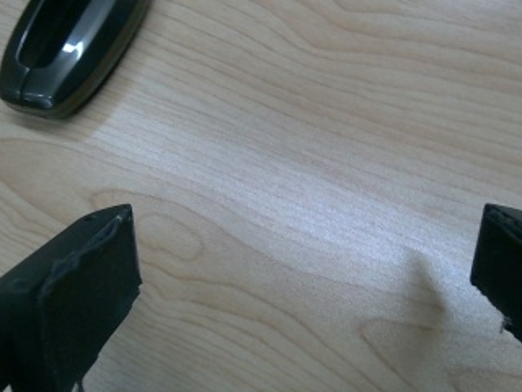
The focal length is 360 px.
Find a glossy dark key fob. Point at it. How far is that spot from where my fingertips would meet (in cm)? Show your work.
Where the fingertips would meet: pixel (301, 216), depth ≈ 11.2 cm
Glossy dark key fob: pixel (74, 35), depth ≈ 13.0 cm
Forward = object depth - fingertip depth = 13.0 - 11.2 = 1.8 cm
Right of the fingertips ≈ -8.2 cm
Down from the fingertips ≈ -6.6 cm
Distance = √(forward² + right² + down²) = √(1.8² + (-8.2)² + (-6.6)²) = 10.7 cm
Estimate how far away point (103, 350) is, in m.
0.107
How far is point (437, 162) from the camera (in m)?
0.127
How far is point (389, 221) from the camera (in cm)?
12.0
